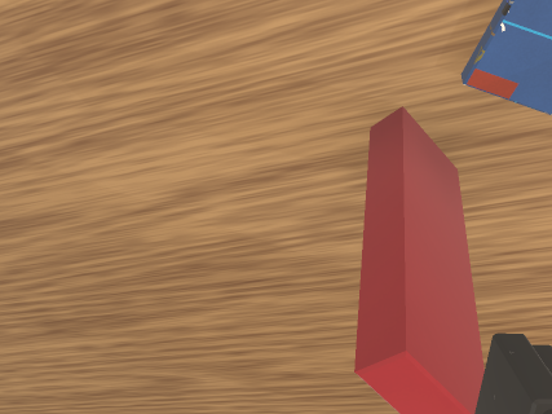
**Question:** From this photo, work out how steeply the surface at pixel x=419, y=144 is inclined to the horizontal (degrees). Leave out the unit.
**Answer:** 90

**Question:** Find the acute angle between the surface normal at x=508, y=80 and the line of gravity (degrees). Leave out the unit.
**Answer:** 0

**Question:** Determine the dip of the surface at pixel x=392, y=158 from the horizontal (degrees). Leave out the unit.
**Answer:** 90

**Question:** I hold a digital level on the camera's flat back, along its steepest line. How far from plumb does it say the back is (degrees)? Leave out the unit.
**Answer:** 52

